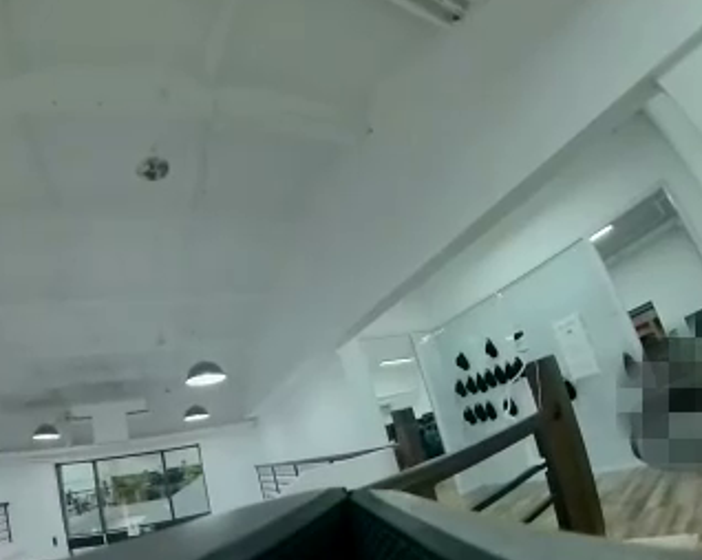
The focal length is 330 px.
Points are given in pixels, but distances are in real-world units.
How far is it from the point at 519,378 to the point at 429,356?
1.328m

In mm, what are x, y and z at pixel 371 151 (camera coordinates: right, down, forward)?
(178, -1101, 2783)

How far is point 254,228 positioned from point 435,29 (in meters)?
2.562

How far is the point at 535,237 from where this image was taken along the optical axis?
3.429m

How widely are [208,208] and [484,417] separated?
13.354 feet

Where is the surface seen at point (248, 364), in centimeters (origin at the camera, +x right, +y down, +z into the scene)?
(-188.8, 153.7, 579.1)

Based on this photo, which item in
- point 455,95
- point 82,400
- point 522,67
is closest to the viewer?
point 522,67

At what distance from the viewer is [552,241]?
10.732ft

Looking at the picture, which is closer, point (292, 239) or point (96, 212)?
point (96, 212)

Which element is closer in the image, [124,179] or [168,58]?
[168,58]

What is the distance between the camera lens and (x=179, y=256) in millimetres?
3584

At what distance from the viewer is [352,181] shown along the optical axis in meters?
3.044

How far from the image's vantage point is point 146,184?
264.4 centimetres

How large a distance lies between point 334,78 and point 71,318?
4.211 metres

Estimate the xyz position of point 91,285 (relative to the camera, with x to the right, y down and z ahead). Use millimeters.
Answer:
(-3101, -18, 3401)

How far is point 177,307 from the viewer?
13.770 feet

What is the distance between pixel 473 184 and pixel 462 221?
0.237 metres

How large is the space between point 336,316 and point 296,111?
1.888m

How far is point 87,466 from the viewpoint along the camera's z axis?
4.891 m

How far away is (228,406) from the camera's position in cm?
612.8

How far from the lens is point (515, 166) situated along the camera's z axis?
67.52 inches

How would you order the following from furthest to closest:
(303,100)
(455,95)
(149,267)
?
(149,267)
(303,100)
(455,95)

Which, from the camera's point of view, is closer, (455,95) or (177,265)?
(455,95)
